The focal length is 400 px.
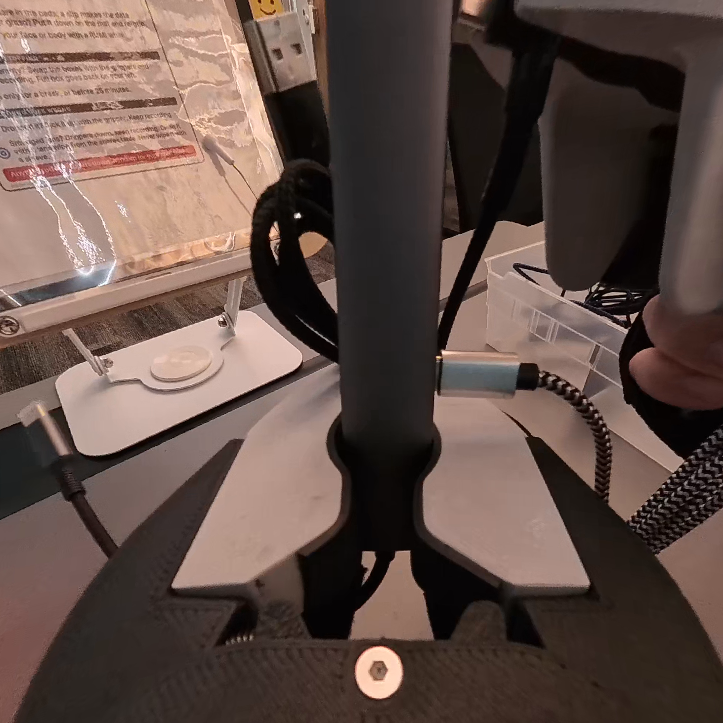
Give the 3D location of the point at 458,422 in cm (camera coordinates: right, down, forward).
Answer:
(2.5, 1.6, 9.6)

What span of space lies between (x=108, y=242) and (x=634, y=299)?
47.0 centimetres

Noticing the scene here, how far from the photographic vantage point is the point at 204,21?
1.057ft

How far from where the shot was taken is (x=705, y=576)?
238 mm

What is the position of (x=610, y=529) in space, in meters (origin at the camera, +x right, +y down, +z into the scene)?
(0.045, 0.031, 0.066)

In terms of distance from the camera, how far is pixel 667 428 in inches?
4.97

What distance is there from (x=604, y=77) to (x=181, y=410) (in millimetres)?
402

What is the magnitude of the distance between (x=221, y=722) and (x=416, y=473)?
0.06 metres

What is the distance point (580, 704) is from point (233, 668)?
0.04 m

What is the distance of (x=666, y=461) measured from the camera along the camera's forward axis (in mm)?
306

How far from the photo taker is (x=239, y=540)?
0.07 meters

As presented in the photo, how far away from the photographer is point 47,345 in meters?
1.90

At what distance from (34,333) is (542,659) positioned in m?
0.35

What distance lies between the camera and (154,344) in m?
0.50

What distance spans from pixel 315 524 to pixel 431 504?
0.88 inches

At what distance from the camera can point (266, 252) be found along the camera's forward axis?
92mm

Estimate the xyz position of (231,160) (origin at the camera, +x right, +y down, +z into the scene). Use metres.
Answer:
(-0.101, -0.157, 0.342)

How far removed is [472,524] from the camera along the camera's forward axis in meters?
0.07
